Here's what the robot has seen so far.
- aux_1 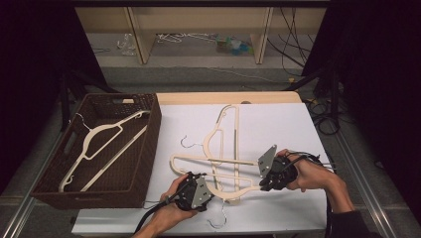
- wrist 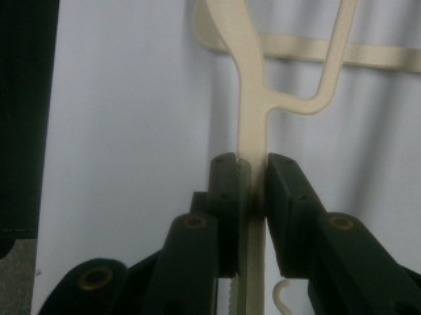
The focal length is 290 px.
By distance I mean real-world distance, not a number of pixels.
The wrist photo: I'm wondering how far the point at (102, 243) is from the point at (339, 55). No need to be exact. Straight line: 16cm.
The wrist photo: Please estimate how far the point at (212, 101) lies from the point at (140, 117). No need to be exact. Around 4cm, point to point.
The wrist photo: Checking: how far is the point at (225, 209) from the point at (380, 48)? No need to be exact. Estimated: 13cm.
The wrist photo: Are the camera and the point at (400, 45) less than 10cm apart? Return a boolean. False
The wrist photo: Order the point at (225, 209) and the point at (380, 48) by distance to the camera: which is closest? The point at (225, 209) is closest.
